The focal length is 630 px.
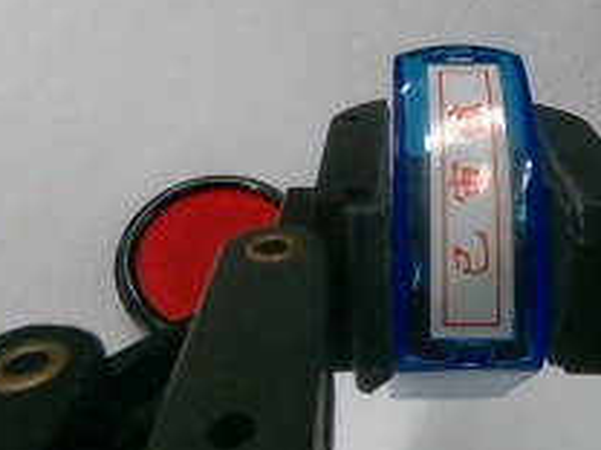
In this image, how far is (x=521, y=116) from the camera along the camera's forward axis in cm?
9.7

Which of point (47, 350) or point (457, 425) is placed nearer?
point (47, 350)

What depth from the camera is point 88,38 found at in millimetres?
294

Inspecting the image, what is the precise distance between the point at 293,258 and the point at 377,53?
23.7cm

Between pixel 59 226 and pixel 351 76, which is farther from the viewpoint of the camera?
pixel 351 76

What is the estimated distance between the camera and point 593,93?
0.29m

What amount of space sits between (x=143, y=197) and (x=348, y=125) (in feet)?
0.52

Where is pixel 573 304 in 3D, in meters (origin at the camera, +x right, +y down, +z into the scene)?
(0.039, 0.011, 0.084)

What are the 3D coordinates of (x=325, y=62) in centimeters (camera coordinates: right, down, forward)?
(1.2, -7.6, 29.3)

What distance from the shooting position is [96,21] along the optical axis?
0.30m

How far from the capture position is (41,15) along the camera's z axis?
30.1 centimetres

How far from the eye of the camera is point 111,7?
1.003ft

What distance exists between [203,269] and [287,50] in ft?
0.40

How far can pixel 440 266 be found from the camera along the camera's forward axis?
93 millimetres

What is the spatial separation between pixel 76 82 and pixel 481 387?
23.2 centimetres

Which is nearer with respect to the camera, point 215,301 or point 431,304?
point 215,301

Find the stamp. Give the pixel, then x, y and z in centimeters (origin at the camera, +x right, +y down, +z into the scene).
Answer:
[466,237], at (2.5, 0.2, 9.2)

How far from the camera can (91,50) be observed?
29.1cm
